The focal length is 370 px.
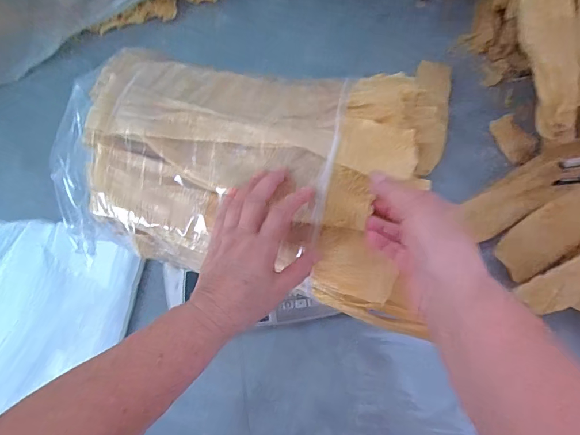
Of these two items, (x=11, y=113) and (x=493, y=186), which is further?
(x=11, y=113)

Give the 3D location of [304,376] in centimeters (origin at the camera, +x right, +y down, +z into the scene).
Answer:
(2.3, 25.3, 59.5)

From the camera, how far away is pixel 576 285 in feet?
1.735

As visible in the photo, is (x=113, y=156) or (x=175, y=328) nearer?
(x=175, y=328)

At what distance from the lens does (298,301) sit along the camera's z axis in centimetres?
60.4

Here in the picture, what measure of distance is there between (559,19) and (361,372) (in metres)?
0.658

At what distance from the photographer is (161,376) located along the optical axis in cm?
28.8

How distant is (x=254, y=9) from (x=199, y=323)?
953 millimetres

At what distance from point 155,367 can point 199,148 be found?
0.730 ft

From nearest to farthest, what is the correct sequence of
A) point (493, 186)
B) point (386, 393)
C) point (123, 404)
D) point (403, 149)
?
1. point (123, 404)
2. point (403, 149)
3. point (386, 393)
4. point (493, 186)

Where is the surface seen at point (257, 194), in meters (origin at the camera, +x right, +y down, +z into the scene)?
(-0.032, -0.023, 0.362)

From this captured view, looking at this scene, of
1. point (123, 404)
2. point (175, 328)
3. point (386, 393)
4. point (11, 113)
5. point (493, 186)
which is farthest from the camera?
point (11, 113)

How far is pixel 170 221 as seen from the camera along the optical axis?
1.387 ft

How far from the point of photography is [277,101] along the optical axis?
16.22 inches

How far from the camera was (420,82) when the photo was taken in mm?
804

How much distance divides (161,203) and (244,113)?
5.37 inches

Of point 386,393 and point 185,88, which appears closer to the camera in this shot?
point 185,88

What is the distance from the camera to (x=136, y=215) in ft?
1.407

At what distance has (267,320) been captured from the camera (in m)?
0.605

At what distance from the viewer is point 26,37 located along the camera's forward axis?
0.977 meters

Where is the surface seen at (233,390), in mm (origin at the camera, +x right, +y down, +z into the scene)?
(-88, 273, 589)

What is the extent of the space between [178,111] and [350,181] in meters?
0.205

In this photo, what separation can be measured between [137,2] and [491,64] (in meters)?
0.891
